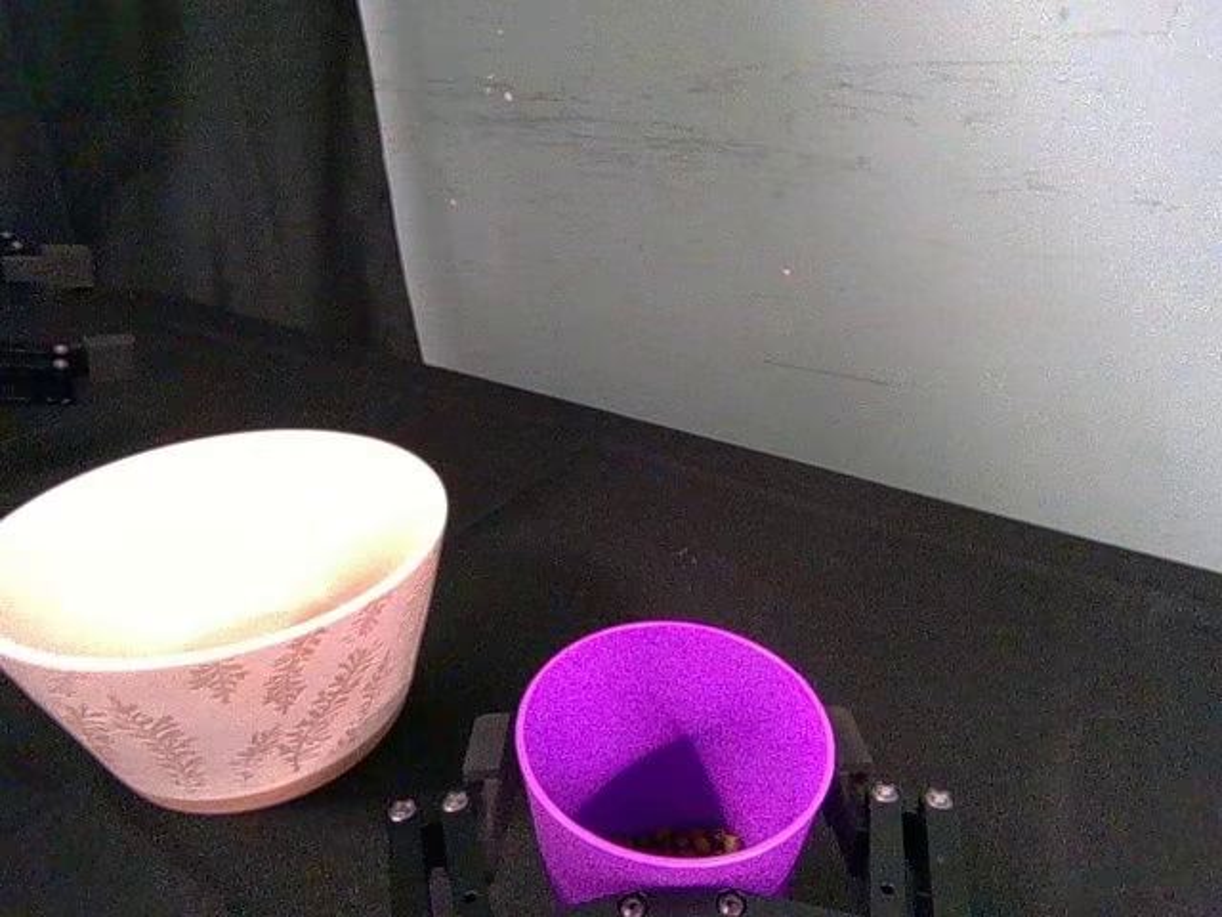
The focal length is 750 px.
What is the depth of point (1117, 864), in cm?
22.8
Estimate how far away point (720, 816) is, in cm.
16.8
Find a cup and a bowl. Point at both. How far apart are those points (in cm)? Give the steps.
Cup: at (631, 736), depth ≈ 16.5 cm
Bowl: at (212, 612), depth ≈ 28.6 cm
Offset across the image ≈ 15.6 cm
Depth offset = 28.6 − 16.5 = 12.1 cm
Distance = √(offset across the image² + depth offset²) = √(15.6² + 12.1²) = 19.7 cm
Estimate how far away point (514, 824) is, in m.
0.237
